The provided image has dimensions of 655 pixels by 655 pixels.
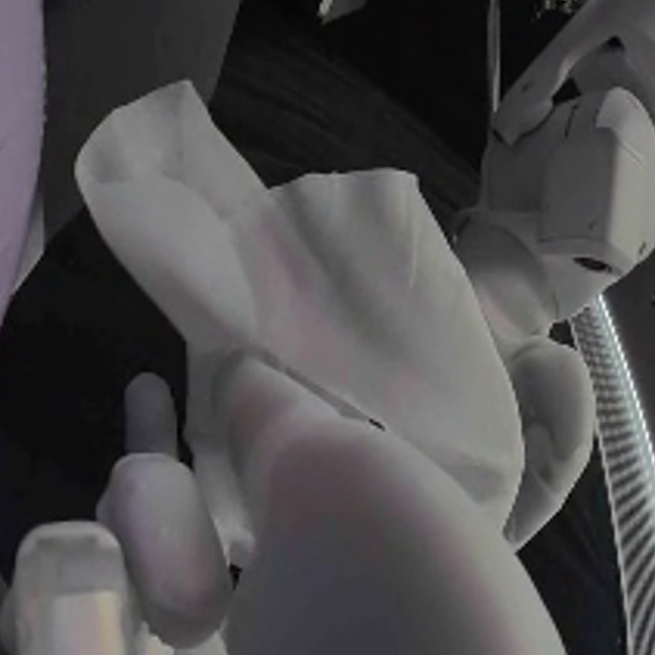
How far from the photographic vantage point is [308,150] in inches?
55.10

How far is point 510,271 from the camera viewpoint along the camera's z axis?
209mm

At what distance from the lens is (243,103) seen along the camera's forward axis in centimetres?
137.7

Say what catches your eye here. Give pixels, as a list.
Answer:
- mask (293,274)

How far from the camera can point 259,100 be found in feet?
4.720

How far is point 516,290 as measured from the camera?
20.8 cm

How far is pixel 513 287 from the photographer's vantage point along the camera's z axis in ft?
0.683
